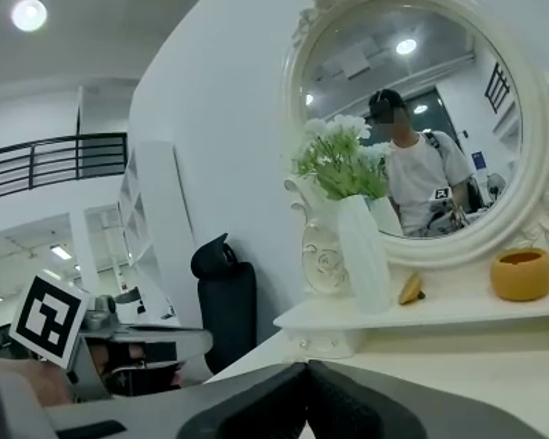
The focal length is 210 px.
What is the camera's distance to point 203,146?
1074 mm

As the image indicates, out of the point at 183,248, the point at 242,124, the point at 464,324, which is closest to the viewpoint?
the point at 464,324

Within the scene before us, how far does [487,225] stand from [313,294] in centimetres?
41.5

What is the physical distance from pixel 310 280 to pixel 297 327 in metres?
0.143

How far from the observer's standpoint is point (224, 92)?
3.020ft

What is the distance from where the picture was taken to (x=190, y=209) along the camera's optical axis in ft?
4.079

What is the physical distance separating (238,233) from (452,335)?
816 millimetres

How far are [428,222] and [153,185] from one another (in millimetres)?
1363

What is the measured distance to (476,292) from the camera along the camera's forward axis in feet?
0.726

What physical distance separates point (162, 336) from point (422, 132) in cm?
53.8

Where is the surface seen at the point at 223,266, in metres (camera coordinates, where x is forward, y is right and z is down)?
(0.814, -0.208, 0.184)

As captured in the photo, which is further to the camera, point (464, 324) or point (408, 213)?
point (408, 213)

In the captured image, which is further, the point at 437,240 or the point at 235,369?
the point at 235,369

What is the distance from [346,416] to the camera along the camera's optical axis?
0.055m

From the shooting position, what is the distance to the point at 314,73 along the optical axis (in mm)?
487

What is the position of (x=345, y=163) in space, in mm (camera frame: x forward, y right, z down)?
(342, 118, -98)

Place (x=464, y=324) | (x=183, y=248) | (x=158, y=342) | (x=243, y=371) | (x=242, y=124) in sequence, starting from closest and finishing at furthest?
(x=158, y=342) < (x=464, y=324) < (x=243, y=371) < (x=242, y=124) < (x=183, y=248)

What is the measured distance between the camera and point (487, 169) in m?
0.259

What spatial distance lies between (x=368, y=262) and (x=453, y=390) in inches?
9.23

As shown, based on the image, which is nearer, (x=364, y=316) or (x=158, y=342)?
(x=158, y=342)

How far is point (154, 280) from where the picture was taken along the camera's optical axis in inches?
57.43

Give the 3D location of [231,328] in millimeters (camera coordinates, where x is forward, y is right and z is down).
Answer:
(745, -183, 420)

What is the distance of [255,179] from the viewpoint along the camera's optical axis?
79.3 centimetres
